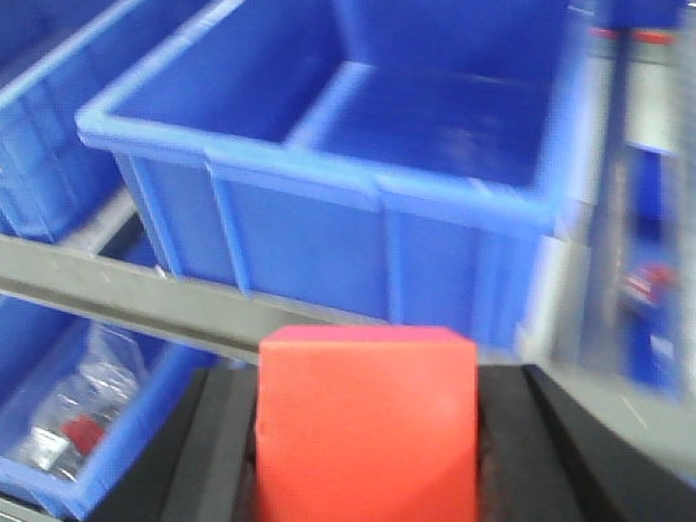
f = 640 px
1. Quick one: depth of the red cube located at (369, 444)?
0.101 metres.
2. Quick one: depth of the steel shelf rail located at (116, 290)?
0.588 metres.
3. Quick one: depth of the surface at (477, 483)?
0.102 metres.
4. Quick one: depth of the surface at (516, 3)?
0.737 metres.
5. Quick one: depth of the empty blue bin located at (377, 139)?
0.745 metres.
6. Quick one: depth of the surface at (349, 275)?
0.497 metres.
